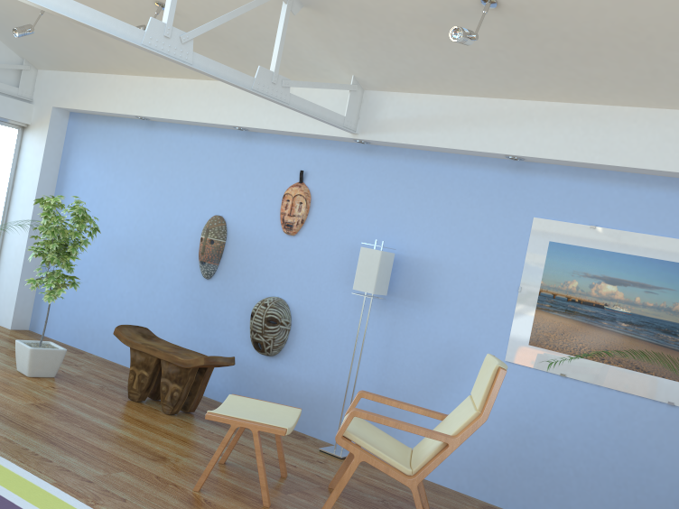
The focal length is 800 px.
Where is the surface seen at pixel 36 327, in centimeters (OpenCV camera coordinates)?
(-298, 72, 793)

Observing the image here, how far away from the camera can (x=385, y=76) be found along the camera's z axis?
5421 mm

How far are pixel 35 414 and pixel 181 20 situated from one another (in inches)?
115

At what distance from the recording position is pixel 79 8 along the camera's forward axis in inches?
149

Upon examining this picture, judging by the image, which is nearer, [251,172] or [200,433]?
[200,433]

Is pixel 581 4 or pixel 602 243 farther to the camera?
pixel 602 243

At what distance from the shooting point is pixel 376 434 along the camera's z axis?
463 centimetres

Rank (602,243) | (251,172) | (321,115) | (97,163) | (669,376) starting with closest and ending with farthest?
(669,376)
(602,243)
(321,115)
(251,172)
(97,163)

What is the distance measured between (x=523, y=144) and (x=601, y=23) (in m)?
1.05

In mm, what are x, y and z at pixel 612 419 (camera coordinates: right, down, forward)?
(1615, 974, 4697)

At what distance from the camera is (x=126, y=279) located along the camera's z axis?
7.25 metres

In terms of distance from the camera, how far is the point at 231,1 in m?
5.34

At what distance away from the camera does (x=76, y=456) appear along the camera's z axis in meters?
4.49

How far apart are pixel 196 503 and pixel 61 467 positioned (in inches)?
30.0

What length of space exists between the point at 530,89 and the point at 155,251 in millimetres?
3675

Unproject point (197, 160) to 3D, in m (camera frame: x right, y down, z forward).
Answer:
(-1.22, -0.81, 6.89)

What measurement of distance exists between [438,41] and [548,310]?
179cm

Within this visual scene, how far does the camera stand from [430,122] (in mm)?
5377

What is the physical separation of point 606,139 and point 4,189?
5.90m

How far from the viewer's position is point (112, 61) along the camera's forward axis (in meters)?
7.07

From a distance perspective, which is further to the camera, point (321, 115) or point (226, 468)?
point (321, 115)

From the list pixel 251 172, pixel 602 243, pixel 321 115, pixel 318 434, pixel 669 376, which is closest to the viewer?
pixel 669 376

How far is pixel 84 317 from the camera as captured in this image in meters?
7.53
